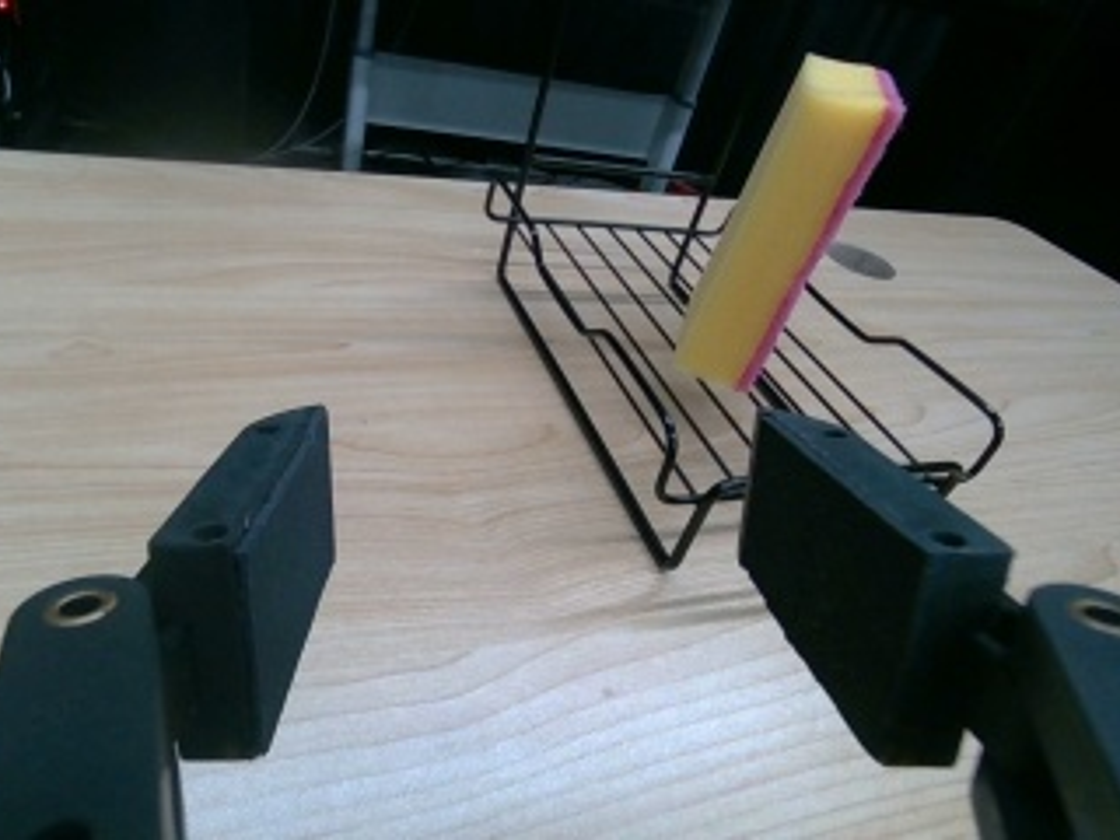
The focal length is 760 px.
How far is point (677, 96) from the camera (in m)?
1.705
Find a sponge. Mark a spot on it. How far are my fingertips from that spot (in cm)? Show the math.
Where the fingertips would meet: at (530, 470), depth ≈ 11.4 cm
Sponge: at (838, 117), depth ≈ 23.0 cm
Forward = object depth − fingertip depth = 23.0 − 11.4 = 11.6 cm
Right of the fingertips ≈ 10.4 cm
Down from the fingertips ≈ -10.0 cm
Straight-line distance = √(forward² + right² + down²) = √(11.6² + 10.4² + (-10.0)²) = 18.5 cm
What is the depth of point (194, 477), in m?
0.252
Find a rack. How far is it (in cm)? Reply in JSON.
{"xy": [596, 274], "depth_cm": 41.9}
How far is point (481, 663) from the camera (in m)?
0.221
